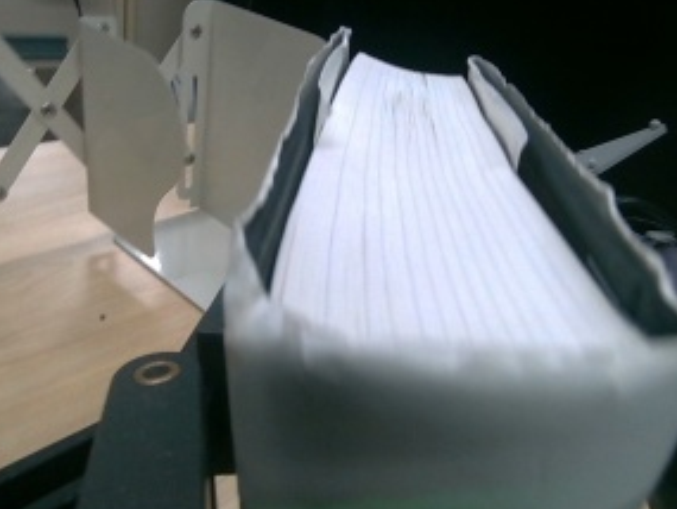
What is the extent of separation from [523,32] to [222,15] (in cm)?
68.6

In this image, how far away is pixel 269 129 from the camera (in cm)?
37.4

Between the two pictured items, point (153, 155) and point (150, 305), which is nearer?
point (153, 155)

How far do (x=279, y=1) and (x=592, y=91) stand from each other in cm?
100.0

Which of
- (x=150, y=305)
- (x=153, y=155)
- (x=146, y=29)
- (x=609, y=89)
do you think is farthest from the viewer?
(x=146, y=29)

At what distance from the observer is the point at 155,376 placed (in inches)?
2.86

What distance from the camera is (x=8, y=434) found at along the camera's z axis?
0.248 meters

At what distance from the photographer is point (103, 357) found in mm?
298

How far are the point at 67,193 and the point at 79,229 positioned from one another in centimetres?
5.6

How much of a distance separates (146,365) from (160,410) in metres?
0.011

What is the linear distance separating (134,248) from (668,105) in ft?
2.362

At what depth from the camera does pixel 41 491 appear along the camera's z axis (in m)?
0.064

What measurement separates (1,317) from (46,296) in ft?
0.093

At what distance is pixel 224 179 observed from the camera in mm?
424

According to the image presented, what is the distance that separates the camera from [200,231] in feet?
1.394

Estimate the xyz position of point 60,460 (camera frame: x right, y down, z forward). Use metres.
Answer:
(-0.035, 0.026, 0.065)

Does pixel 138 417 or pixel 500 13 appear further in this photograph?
pixel 500 13

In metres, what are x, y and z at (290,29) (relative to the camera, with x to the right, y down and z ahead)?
(-0.031, -0.145, 0.332)

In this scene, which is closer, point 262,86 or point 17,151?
point 17,151

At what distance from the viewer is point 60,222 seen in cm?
39.4

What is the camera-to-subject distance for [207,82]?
39.9cm

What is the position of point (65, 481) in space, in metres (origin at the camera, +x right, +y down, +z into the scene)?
(-0.034, 0.029, 0.066)

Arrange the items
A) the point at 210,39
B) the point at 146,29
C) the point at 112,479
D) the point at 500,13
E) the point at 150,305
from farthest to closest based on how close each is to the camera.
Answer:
the point at 146,29 > the point at 500,13 > the point at 210,39 > the point at 150,305 > the point at 112,479
